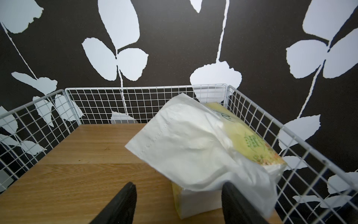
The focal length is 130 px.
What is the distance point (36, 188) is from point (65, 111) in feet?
0.857

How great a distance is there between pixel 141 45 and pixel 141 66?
0.126 feet

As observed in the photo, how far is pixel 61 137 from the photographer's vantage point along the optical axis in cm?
40.1

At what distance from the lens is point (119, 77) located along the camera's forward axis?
11.25 inches

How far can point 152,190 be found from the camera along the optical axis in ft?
0.464

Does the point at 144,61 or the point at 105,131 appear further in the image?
the point at 144,61

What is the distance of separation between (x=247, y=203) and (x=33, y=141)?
2.069 ft

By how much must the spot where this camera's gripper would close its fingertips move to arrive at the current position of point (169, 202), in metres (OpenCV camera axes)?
(-0.009, 0.034, 0.035)

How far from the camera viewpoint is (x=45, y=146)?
1.411ft

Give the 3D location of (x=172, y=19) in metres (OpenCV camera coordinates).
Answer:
(-0.008, -0.158, 0.224)

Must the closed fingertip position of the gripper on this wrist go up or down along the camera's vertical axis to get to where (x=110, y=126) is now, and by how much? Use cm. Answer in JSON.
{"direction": "up", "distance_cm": 2.9}

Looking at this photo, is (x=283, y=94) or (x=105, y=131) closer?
(x=105, y=131)

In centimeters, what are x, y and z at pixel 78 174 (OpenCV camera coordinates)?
(-12.6, 7.1, 16.0)

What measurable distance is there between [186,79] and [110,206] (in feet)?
0.802

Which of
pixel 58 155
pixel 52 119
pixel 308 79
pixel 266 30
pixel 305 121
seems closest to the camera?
pixel 58 155

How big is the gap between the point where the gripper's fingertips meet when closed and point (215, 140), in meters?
0.047

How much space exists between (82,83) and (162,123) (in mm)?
284

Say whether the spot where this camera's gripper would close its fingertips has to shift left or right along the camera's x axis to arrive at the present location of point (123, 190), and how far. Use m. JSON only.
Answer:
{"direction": "left", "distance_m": 0.034}

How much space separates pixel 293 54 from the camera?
0.231 meters

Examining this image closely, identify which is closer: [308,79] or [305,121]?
[308,79]

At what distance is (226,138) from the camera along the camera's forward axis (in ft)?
0.361

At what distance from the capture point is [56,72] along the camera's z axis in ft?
0.968

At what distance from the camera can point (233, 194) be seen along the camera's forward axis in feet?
0.248

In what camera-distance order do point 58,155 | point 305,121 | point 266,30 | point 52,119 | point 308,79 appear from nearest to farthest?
point 58,155
point 266,30
point 308,79
point 305,121
point 52,119

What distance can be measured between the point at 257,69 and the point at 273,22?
72 mm

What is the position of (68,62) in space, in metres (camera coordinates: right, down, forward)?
(-0.243, -0.111, 0.280)

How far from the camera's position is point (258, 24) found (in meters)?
0.215
